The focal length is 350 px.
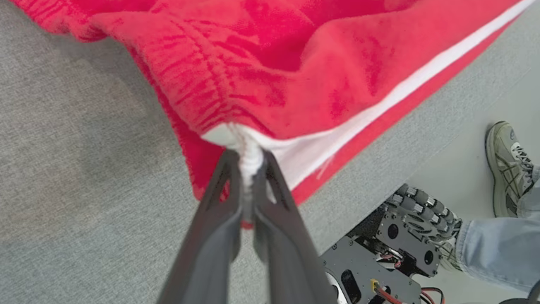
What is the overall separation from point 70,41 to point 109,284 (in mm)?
137

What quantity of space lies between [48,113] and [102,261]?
3.40 inches

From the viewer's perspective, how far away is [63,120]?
0.170 meters

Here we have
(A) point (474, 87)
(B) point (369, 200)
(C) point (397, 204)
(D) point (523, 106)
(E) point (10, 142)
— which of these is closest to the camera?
(E) point (10, 142)

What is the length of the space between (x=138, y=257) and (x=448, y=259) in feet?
2.958

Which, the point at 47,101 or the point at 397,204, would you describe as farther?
the point at 397,204

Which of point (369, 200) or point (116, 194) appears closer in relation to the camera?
point (116, 194)

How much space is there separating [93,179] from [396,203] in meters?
0.585

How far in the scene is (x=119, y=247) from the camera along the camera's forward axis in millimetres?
192

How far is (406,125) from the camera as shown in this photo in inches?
12.47

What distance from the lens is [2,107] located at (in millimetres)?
156

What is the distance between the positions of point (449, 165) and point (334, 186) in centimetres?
81.7

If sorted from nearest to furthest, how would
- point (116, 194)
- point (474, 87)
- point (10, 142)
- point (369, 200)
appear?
point (10, 142) < point (116, 194) < point (369, 200) < point (474, 87)

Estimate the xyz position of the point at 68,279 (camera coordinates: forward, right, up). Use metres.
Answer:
(0.178, -0.109, -0.070)

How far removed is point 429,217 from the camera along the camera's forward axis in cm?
70.2

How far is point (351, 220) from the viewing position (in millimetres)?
299

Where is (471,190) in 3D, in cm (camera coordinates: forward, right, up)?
(102.0, 56.1, -10.7)

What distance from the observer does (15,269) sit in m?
0.164

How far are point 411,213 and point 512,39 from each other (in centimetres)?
36.2

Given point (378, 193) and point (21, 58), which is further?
point (378, 193)

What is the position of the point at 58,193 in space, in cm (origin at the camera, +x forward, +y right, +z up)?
(17.1, -11.1, -2.2)

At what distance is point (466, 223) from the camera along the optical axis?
2.858 feet

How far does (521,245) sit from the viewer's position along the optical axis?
78.0 centimetres
